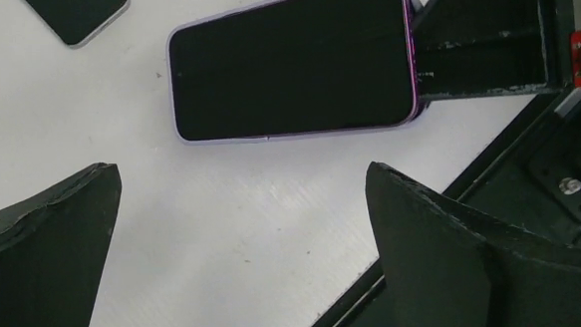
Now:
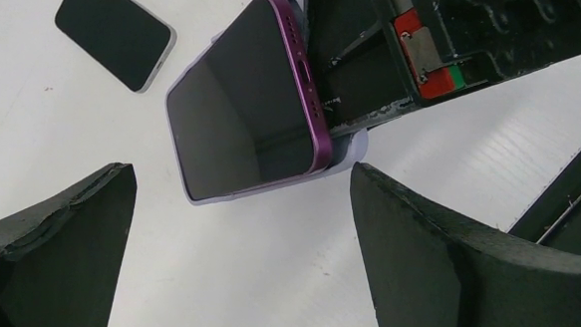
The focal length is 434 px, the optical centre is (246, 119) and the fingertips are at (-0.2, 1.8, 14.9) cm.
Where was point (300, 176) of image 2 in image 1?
[380, 126]
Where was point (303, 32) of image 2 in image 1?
[415, 15]
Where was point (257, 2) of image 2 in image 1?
out of view
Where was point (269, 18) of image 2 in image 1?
out of view
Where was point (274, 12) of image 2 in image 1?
out of view
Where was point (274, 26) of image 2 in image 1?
[393, 0]
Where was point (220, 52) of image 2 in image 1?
[292, 7]
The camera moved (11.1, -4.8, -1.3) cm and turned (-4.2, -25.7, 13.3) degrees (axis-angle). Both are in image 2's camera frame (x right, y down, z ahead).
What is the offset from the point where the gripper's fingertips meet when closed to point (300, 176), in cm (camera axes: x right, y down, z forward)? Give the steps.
Same point in image 1: (380, 126)
Lens distortion: small
Corrected for the turn = (380, 126) rotated by (4.2, 25.7, -13.3) degrees = (641, 23)
Shift in x = 641 - 300 = 341 px
Pixels from centre = 641 - 246 = 395 px
Depth = (focal length * move right - pixels from centre * move ahead) / shift = (434 * 11.1 - 395 * (-1.3)) / 341 = (4817.4 - (-513.5)) / 341 = 5330.9 / 341 = 15.6 cm
Right of the camera = (x - centre x) * depth / focal length = (300 - 246) * 15.6 / 434 = 1.9 cm
Down from the camera = (y - centre y) * depth / focal length = (176 - 119) * 15.6 / 434 = 2.0 cm
From the fingertips = (right, down, depth) - fingertips = (1.9, 2.0, 15.6) - (-0.2, 1.8, 14.9) = (2.1, 0.2, 0.7) cm
Would closing now pinch that exact spot? maybe
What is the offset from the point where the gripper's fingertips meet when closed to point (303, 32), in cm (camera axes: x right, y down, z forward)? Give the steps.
Same point in image 1: (415, 15)
Lens distortion: small
Corrected for the turn = (415, 15) rotated by (4.2, 25.7, -13.3) degrees = (668, -141)
Shift in x = 668 - 303 = 365 px
Pixels from centre = 668 - 246 = 422 px
Depth = (focal length * move right - pixels from centre * move ahead) / shift = (434 * 11.1 - 422 * (-1.3)) / 365 = (4817.4 - (-548.6)) / 365 = 5366 / 365 = 14.7 cm
Right of the camera = (x - centre x) * depth / focal length = (303 - 246) * 14.7 / 434 = 1.9 cm
Down from the camera = (y - centre y) * depth / focal length = (32 - 119) * 14.7 / 434 = -2.9 cm
From the fingertips = (right, down, depth) - fingertips = (1.9, -2.9, 14.7) - (-0.2, 1.8, 14.9) = (2.1, -4.7, -0.2) cm
Would closing now pinch that exact spot? no
